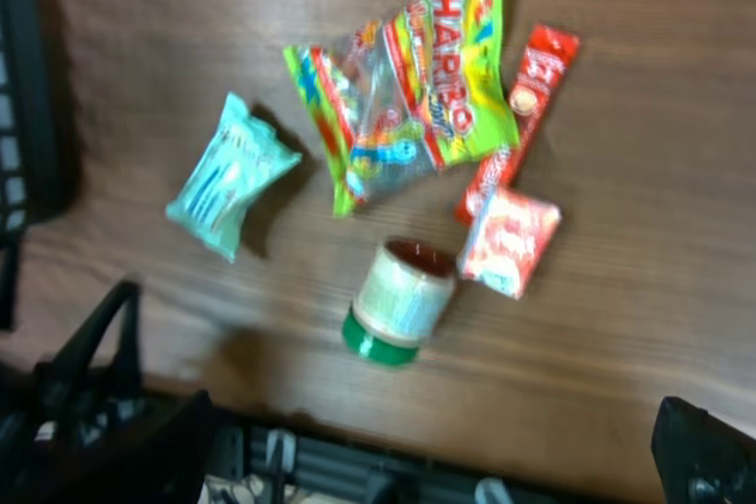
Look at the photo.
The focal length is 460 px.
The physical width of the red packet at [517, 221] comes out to 5cm.
